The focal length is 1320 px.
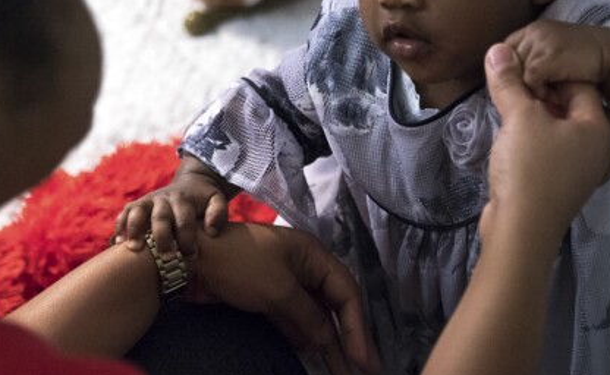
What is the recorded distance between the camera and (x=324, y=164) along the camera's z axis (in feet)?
3.41

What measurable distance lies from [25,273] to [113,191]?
0.11 meters

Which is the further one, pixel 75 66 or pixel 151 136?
pixel 151 136

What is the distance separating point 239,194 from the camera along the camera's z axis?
1153 mm

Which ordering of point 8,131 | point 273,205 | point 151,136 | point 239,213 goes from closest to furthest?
point 8,131, point 273,205, point 239,213, point 151,136

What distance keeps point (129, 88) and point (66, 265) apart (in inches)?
19.0

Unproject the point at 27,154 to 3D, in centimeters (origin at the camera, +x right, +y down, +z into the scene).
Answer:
(-13, -2, 63)

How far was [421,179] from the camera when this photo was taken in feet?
3.03

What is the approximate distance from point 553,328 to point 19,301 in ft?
1.53

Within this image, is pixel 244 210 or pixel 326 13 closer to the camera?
pixel 326 13

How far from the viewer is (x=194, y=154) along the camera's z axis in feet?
3.26

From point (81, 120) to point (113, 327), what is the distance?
304mm

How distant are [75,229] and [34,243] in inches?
1.5

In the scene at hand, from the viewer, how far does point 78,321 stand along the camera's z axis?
2.97ft

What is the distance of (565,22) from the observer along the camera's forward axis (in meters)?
0.81

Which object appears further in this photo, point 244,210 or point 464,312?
point 244,210

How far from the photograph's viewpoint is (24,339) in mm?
580

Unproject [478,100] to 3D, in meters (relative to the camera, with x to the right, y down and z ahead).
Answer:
(0.12, -0.06, 0.88)

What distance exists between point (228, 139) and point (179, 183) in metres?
0.05

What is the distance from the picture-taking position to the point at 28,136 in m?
0.62

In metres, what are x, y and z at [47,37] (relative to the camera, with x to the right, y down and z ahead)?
(-0.11, -0.07, 0.59)

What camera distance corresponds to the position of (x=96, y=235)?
1170 mm

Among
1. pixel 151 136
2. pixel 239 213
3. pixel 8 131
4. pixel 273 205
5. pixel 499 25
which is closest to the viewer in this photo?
pixel 8 131
